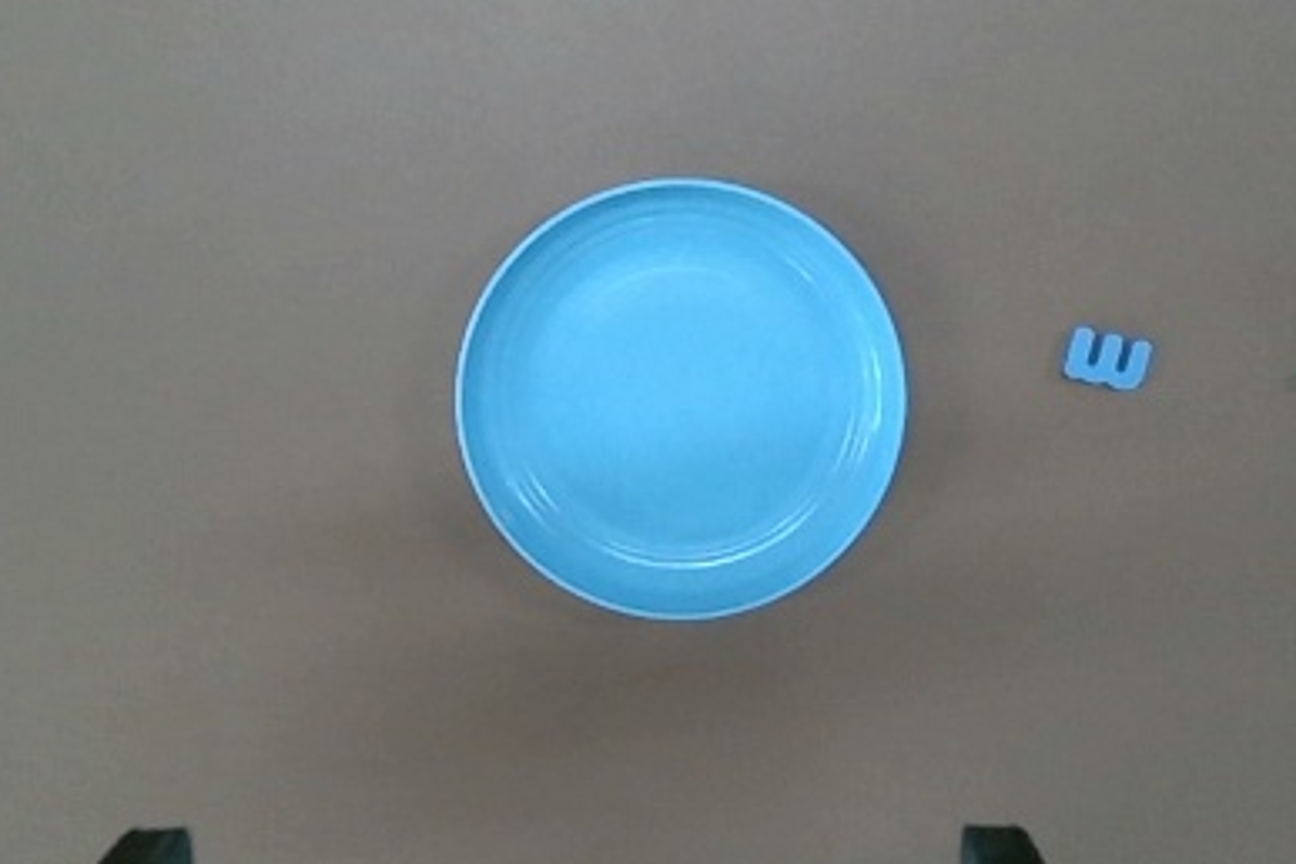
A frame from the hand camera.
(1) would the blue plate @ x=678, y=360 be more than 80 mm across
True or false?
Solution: true
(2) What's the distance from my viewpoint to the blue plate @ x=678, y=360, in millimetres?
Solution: 584
